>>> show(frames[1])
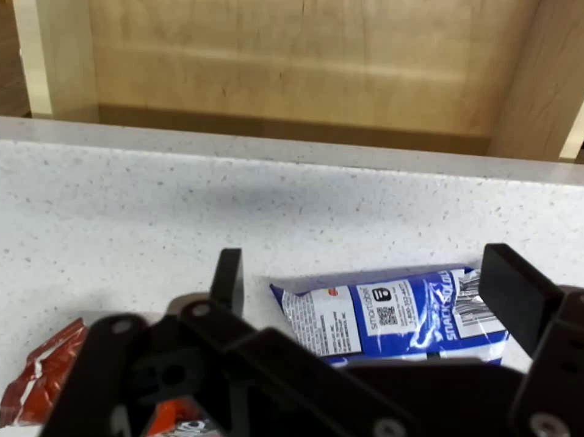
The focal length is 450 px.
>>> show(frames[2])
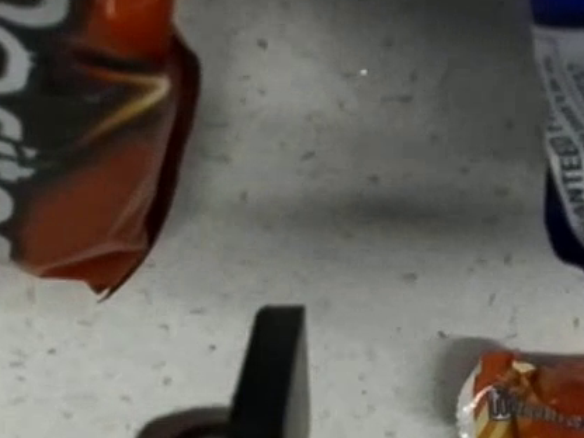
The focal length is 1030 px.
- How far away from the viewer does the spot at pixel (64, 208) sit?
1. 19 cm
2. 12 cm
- 1
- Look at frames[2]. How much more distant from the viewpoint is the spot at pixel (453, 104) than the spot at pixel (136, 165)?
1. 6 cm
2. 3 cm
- 2
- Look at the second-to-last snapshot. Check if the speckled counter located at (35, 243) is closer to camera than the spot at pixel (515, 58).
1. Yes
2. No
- 1
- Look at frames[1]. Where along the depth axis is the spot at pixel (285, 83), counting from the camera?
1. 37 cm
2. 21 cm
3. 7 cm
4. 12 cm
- 1
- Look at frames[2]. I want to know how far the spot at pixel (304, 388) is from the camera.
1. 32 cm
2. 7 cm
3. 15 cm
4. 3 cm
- 3
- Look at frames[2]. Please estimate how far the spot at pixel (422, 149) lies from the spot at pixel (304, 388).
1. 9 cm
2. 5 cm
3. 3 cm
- 1
